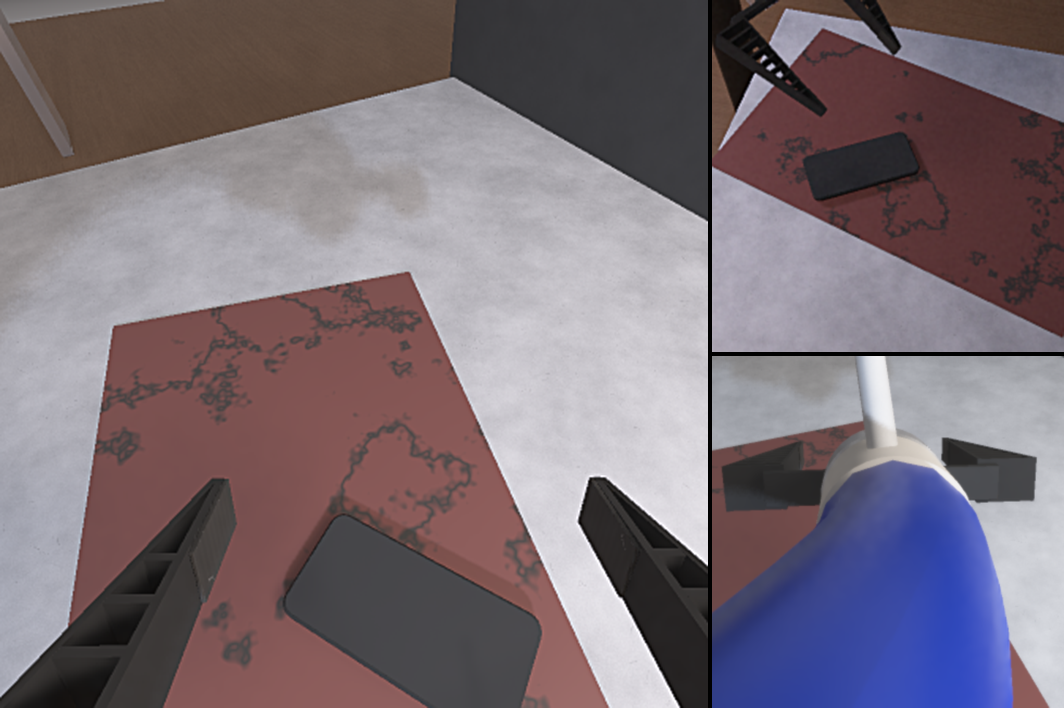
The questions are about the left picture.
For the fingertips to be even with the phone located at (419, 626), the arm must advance 6.0cm.
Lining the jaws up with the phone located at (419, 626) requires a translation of 1.2cm right and 14.7cm down.
